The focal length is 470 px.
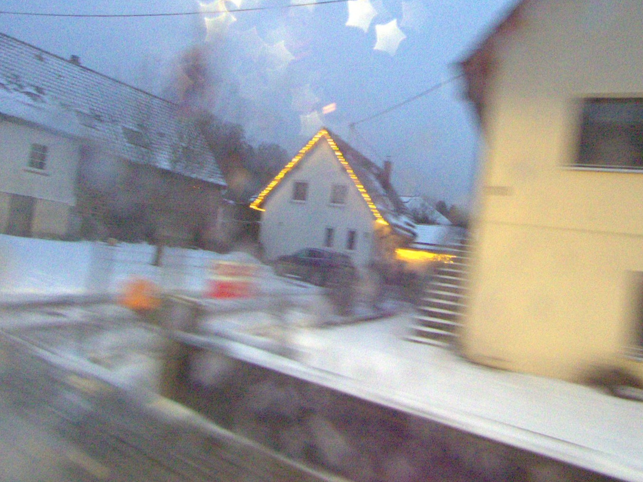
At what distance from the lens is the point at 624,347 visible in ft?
22.4

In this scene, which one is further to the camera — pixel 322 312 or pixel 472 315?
pixel 322 312

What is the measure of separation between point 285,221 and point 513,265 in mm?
23560

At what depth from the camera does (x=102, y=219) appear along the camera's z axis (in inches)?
1043

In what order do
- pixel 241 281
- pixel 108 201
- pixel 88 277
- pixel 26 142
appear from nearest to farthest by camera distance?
pixel 241 281 → pixel 88 277 → pixel 26 142 → pixel 108 201

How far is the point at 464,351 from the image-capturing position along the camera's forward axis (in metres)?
7.82

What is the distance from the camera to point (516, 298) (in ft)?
24.9

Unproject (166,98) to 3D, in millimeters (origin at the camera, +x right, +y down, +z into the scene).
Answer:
(-1203, -1069, 3785)

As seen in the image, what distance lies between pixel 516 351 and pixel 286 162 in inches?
958

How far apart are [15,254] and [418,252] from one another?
24.4 m

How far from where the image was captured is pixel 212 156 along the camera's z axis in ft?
12.4

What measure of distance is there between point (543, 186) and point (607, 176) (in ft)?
3.13

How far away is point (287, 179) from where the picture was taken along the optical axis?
3065 centimetres

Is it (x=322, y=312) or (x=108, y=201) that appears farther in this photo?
(x=108, y=201)

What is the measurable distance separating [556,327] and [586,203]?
1.98 meters

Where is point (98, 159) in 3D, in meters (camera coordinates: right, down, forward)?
(-11.84, -4.20, 26.01)

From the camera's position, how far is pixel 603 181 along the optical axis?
720 centimetres

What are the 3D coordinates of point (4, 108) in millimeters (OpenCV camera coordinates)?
(-13009, -5218, 20308)

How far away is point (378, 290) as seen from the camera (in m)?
12.6

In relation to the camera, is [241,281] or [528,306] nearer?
[241,281]

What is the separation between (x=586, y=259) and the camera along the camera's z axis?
7.16 metres

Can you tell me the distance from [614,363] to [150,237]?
971 inches

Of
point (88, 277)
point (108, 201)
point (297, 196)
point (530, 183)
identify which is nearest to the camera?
point (530, 183)
